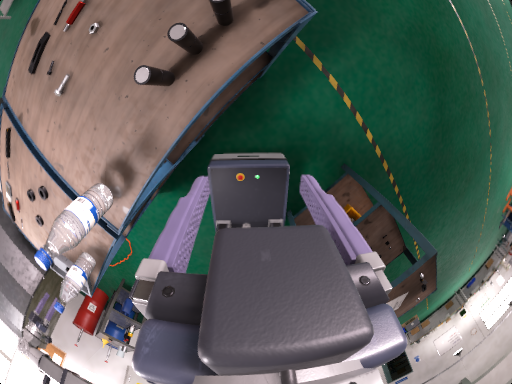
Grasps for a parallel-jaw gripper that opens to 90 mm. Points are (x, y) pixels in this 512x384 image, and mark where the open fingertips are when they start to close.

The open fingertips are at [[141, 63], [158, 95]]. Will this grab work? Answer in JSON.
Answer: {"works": true}

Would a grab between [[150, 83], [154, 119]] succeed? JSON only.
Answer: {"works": false, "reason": "finger_hits_object"}

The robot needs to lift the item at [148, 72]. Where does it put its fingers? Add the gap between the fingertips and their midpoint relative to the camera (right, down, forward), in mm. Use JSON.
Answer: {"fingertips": [[149, 92], [157, 60]], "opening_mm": 47, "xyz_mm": [-135, -152, 196]}

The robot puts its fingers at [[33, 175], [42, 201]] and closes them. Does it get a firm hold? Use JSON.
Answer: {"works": false, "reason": "misses"}

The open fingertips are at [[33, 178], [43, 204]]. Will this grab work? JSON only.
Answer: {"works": false, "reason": "misses"}

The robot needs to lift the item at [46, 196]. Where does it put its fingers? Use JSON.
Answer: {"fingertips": [[39, 182], [49, 201]]}

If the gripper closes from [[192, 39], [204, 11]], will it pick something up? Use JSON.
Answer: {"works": false, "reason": "finger_hits_object"}

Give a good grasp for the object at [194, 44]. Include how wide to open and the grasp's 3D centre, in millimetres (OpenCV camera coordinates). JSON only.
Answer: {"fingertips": [[172, 51], [198, 26]], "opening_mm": 46, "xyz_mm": [-89, -193, 176]}

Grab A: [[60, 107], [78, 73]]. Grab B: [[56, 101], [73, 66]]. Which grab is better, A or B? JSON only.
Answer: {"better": "B", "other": "misses"}

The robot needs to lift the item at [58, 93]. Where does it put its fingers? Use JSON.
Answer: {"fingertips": [[58, 101], [71, 70]]}

